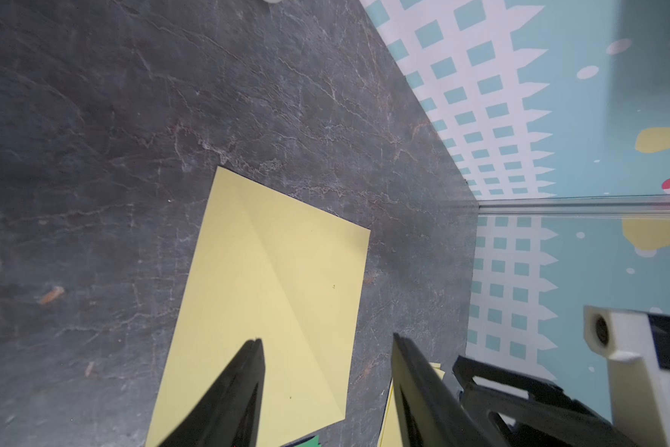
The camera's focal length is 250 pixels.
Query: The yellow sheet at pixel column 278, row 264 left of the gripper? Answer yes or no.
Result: Yes
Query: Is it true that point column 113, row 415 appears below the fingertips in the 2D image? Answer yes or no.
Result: Yes
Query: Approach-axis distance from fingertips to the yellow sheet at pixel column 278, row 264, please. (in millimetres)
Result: 106 millimetres
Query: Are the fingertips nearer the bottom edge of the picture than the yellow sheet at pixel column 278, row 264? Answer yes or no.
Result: Yes
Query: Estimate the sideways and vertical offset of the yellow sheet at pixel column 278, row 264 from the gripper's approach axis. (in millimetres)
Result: Left: 37 millimetres, down: 41 millimetres
